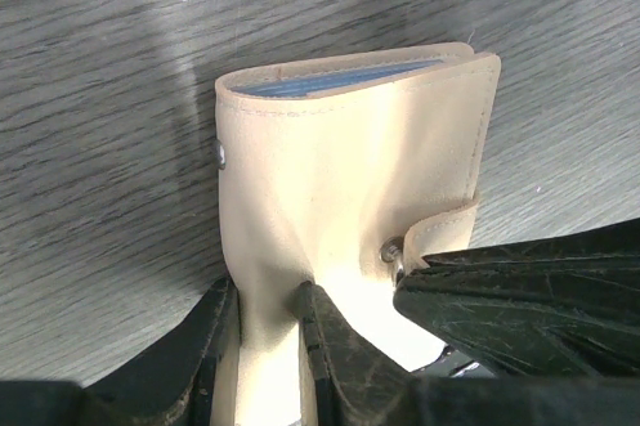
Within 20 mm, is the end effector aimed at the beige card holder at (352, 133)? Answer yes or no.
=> no
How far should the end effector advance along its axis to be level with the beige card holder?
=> About 13 mm along the axis.
